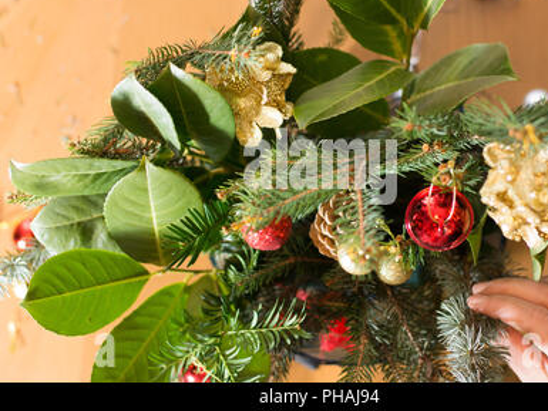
How wide should I open the fingers to get around the small red ornament near <439, 219>, in cm? Answer: 4.6 cm.
What's the z-distance of the small red ornament near <439, 219> from the camera, in cm? Answer: 43.7 cm.
Find the distance between the small red ornament near <439, 219> and the pine cone near <326, 226>. Measure in cm. Answer: 9.0 cm.
